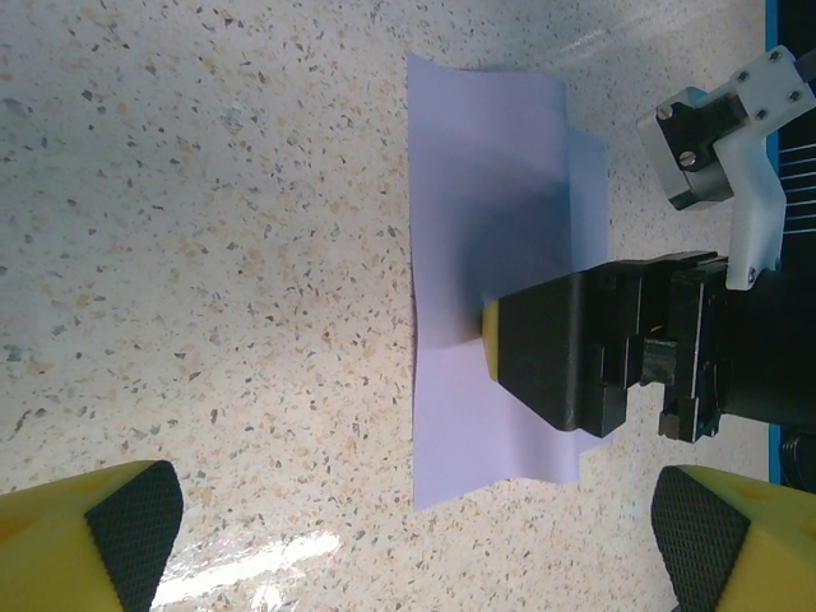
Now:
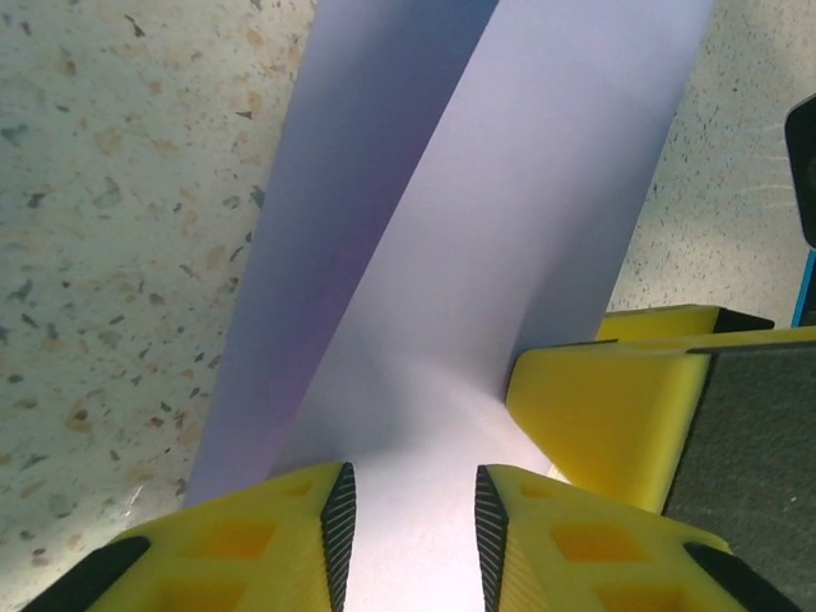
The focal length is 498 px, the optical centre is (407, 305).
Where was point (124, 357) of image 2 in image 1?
[342, 307]
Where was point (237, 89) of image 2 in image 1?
[379, 181]
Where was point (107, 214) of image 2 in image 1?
[335, 239]
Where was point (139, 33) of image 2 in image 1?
[344, 162]
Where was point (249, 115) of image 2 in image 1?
[384, 192]
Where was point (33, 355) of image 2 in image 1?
[311, 302]
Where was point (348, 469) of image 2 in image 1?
on the gripper
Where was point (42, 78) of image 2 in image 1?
[314, 183]
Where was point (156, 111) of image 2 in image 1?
[350, 193]
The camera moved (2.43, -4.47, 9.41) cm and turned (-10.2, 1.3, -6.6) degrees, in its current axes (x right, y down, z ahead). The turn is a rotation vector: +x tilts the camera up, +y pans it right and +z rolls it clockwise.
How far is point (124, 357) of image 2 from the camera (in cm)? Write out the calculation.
Same point in image 1: (342, 307)
Lens distortion: small
Corrected for the turn = (342, 307) rotated by (10.2, -1.3, 6.6) degrees = (335, 209)
Parallax in x = 335 - 124 = 211 px
Pixels from centre = 335 - 407 = -72 px
Depth = (focal length * move right - pixels from centre * move ahead) / parallax = (498 * 2.43 - (-72) * 9.41) / 211 = (1210.14 - (-677.52)) / 211 = 1887.66 / 211 = 8.9 cm
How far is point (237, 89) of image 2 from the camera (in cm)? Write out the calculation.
Same point in image 1: (379, 181)
Lens distortion: small
Corrected for the turn = (379, 181) rotated by (10.2, -1.3, 6.6) degrees = (386, 78)
Parallax in x = 386 - 237 = 149 px
Pixels from centre = 386 - 407 = -21 px
Depth = (focal length * move right - pixels from centre * move ahead) / parallax = (498 * 2.43 - (-21) * 9.41) / 149 = (1210.14 - (-197.61)) / 149 = 1407.75 / 149 = 9.4 cm
